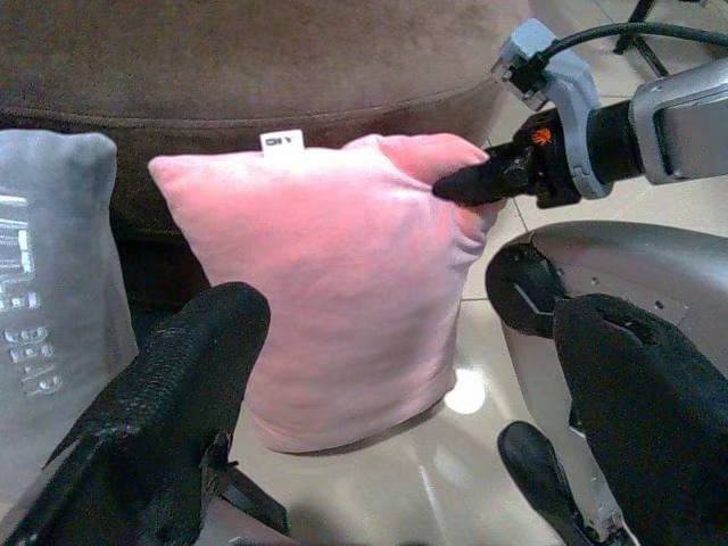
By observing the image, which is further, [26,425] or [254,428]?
[254,428]

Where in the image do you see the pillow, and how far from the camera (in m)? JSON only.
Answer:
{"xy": [331, 284], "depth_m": 0.364}

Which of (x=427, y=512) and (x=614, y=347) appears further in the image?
(x=427, y=512)

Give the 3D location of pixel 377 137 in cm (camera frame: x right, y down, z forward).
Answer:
(0.7, -11.1, 37.8)

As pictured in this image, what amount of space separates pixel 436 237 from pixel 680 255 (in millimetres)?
166

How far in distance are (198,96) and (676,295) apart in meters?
0.356

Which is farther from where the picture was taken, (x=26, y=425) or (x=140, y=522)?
(x=26, y=425)

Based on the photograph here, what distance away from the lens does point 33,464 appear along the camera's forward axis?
376mm

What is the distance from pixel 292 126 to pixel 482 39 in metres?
0.206

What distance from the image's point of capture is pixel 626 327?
3.17 inches

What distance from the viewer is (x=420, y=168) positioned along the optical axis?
0.360 m

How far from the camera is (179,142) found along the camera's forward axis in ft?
1.175

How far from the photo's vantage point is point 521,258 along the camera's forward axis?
415 mm

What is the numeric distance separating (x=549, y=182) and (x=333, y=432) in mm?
384

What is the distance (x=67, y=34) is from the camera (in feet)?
1.047

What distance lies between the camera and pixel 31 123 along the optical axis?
341 millimetres

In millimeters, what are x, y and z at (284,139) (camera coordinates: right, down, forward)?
(-61, -97, 338)

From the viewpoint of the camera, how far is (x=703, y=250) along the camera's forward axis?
0.970 ft
